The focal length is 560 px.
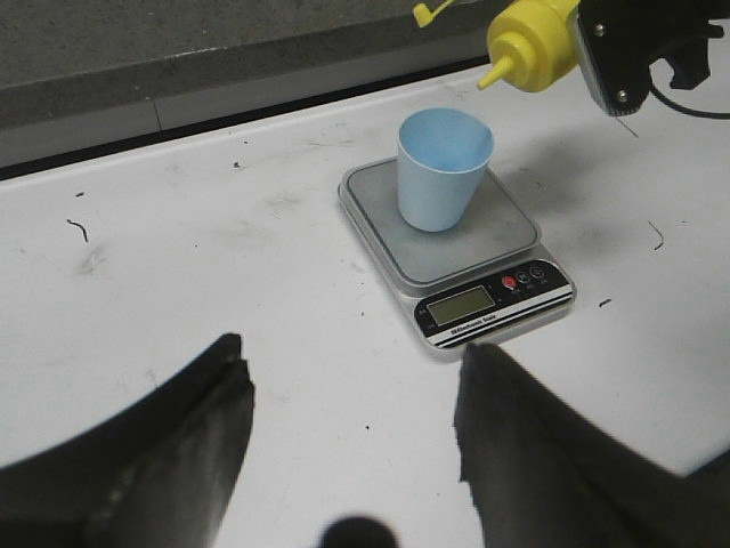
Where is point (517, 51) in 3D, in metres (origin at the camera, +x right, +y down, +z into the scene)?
(0.102, -0.133, 0.380)

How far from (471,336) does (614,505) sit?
15.02 inches

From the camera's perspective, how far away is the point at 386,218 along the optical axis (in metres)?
0.49

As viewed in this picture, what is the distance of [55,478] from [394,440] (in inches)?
14.20

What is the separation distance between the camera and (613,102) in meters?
0.34

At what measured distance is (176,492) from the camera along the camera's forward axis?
79mm

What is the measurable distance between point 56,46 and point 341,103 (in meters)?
0.29

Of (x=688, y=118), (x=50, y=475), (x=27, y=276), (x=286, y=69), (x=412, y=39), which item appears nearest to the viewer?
(x=50, y=475)

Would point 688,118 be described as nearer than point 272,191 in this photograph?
No

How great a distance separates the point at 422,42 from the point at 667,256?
0.34 metres

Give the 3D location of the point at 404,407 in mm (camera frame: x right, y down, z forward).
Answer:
(29, 119, 420)

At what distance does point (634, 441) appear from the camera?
416mm

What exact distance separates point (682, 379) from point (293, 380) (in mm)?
310

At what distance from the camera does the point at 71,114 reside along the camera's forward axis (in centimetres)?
51.9

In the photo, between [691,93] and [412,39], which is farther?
[691,93]

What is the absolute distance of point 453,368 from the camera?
0.44 metres

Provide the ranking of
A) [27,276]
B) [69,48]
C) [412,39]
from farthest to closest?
[412,39] > [69,48] > [27,276]

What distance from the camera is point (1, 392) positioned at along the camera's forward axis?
407 mm

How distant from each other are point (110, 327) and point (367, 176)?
0.829 feet

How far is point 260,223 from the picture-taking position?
20.69 inches

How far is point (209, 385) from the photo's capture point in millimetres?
94

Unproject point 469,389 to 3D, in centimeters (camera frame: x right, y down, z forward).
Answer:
(2.1, 2.9, 11.5)

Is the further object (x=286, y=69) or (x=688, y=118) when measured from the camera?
(x=688, y=118)
